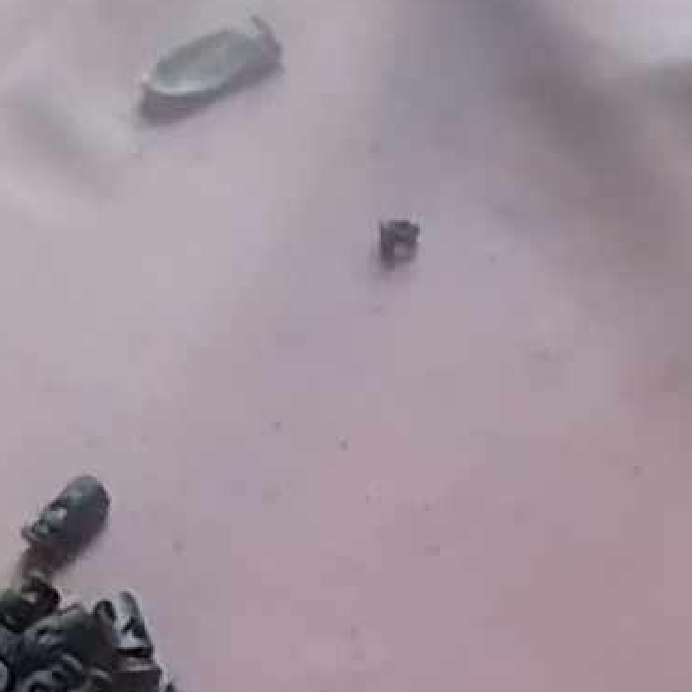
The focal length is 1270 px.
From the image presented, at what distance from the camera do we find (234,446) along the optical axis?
0.408 meters

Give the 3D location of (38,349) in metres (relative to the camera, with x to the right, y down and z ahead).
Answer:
(-0.106, 0.001, 0.439)

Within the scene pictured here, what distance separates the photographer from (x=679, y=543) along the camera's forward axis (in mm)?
368

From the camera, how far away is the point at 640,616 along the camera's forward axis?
0.354 m

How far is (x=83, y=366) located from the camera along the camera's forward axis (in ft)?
1.426

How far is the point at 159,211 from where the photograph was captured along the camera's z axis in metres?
0.482

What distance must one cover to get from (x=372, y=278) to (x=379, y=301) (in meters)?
0.011

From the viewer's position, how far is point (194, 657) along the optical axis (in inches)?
14.01

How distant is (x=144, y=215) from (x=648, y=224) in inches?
7.31

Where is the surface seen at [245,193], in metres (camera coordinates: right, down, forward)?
(-0.038, -0.058, 0.485)

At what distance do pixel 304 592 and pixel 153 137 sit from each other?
216mm

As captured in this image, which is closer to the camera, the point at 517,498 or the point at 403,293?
the point at 517,498

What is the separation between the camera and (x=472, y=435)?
0.403 m

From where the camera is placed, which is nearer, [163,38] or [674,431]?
[674,431]

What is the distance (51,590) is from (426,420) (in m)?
0.127

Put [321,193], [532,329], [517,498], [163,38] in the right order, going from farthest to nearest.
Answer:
[163,38], [321,193], [532,329], [517,498]

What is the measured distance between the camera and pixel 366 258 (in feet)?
1.494

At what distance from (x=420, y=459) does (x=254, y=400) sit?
0.201 ft

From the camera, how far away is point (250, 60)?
1.731 feet

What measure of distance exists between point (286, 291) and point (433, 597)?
13.3 cm

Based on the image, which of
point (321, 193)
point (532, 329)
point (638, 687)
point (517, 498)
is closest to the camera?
point (638, 687)

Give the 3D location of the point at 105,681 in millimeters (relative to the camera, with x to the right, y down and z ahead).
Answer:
(-66, 92, 344)
